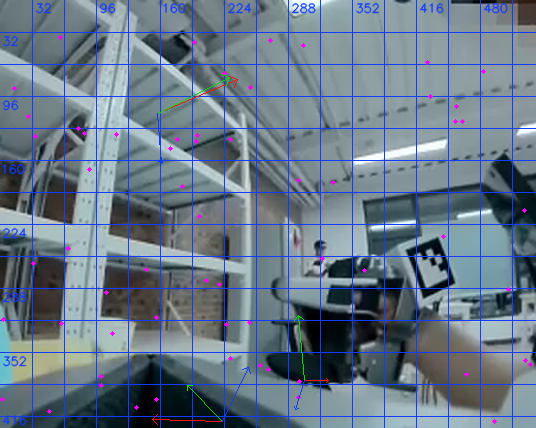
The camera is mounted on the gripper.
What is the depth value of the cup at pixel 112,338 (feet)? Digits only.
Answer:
1.1
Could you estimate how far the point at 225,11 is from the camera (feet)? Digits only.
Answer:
6.1
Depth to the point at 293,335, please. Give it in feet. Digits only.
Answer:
6.8
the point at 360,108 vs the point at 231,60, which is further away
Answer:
point at 360,108
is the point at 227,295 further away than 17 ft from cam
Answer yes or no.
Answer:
no
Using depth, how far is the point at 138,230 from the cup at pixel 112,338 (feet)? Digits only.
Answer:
4.6
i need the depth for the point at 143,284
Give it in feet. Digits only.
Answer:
5.2
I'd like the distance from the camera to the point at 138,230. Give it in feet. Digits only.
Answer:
5.3
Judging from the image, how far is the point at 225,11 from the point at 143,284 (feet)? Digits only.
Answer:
6.9
